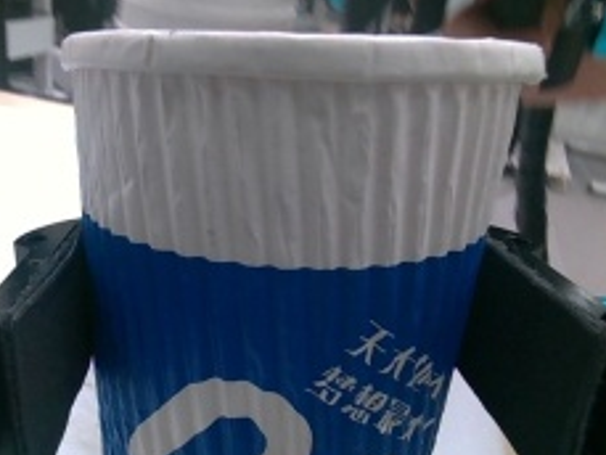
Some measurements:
How far from the camera would you say the spot at pixel (48, 19) is, in cm?
around 245.8 cm
At what distance from the camera does the spot at pixel (199, 403) appear, in cm?
around 7.7 cm
How far does the camera sit from the spot at pixel (440, 313), in cm?
around 8.1 cm
Guess how far the spot at pixel (459, 197) is from the lens. [cm]
around 7.6 cm
So how far away from us is the spot at pixel (464, 424) in this picture, in cm?
around 29.7 cm
Do you think the spot at pixel (482, 252) or the spot at pixel (189, 152) is closer to the camera?
the spot at pixel (189, 152)
Estimate the real-world distance between the spot at pixel (48, 19) and the spot at pixel (459, 197). [cm]
around 280.3 cm
